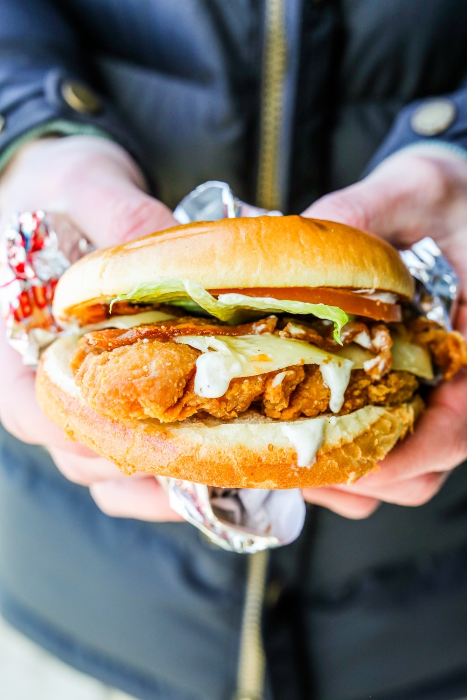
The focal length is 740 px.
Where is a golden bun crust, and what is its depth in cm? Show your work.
Pixel: (221, 441)
Edge pixels: (47, 416), (380, 458)
Size in pixels = √((380 - 47)² + (458 - 416)²) = 336 px
Physical size ≈ 10.0 cm
Depth = focal length × physical size / size in pixels = 740 × 10.0 / 336 = 22.0 cm
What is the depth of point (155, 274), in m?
0.216
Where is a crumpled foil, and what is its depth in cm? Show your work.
Pixel: (433, 282)
Edge pixels: (419, 241), (448, 330)
Size in pixels = √((448 - 419)² + (330 - 241)²) = 94 px
Physical size ≈ 3.7 cm
Depth = focal length × physical size / size in pixels = 740 × 3.7 / 94 = 29.1 cm
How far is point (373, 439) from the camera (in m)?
0.232
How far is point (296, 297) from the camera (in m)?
0.221
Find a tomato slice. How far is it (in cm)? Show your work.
Pixel: (326, 298)
Edge pixels: (208, 290), (400, 311)
Size in pixels = √((400 - 208)² + (311 - 290)²) = 193 px
Physical size ≈ 5.9 cm
Depth = focal length × physical size / size in pixels = 740 × 5.9 / 193 = 22.6 cm
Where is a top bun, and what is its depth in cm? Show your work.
Pixel: (238, 261)
Edge pixels: (65, 272), (395, 253)
Size in pixels = √((395 - 65)² + (272 - 253)²) = 331 px
Physical size ≈ 9.8 cm
Depth = focal length × physical size / size in pixels = 740 × 9.8 / 331 = 21.9 cm
